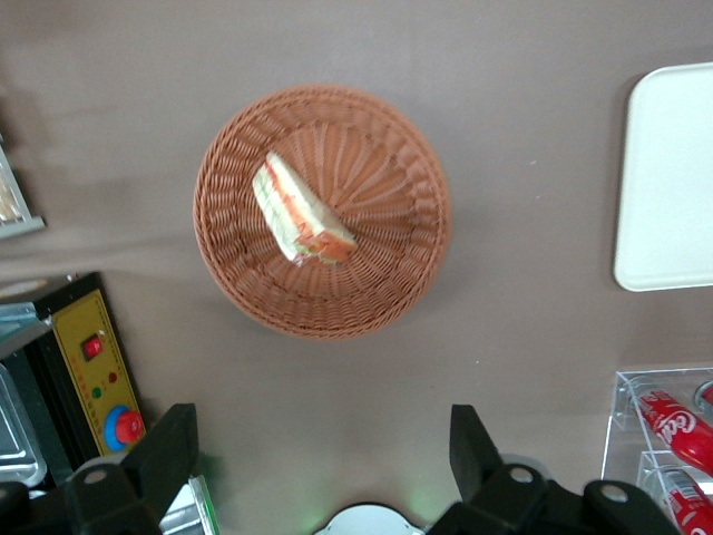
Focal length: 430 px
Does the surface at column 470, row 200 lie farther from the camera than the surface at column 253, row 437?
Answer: no
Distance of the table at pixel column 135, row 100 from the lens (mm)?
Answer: 508 mm
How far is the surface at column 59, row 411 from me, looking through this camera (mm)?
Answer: 487 mm
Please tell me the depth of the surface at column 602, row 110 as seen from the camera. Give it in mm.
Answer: 499 mm
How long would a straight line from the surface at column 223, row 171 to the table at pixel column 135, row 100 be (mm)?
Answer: 141 mm
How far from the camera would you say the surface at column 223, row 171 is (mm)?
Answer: 492 mm
